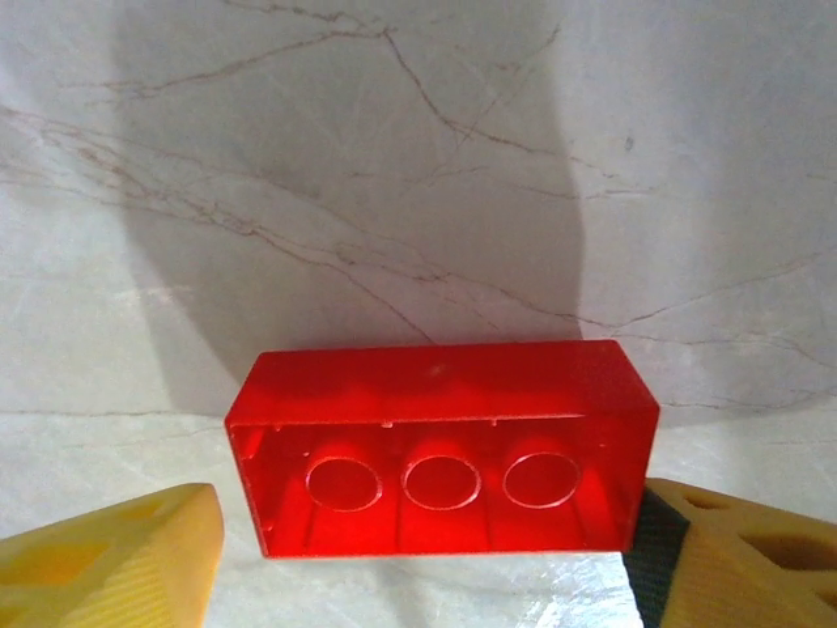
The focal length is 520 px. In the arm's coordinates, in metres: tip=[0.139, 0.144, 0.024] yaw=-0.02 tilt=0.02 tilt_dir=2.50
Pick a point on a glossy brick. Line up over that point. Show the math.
Glossy brick: pixel (444, 446)
Spot straight below the gripper: (420, 509)
Gap right in the image ≈ 0.004 m
Gap up in the image ≈ 0.019 m
Image right, in the arm's axes = (cos(yaw), sin(yaw)) = (cos(-0.02), sin(-0.02)) = (1.000, -0.020)
Image up, in the arm's axes = (-sin(yaw), cos(yaw)) = (0.020, 1.000)
Move = gap right × image right + gap up × image up = 0.004 × (1.000, -0.020) + 0.019 × (0.020, 1.000) = (0.004, 0.019) m
Goal = tip + move = (0.139, 0.144) + (0.004, 0.019) = (0.143, 0.163) m
Distance to move = √(0.004² + 0.019²) = 0.019 m
Already lined up (within 0.02 m)? 0.019 < 0.02, so yes
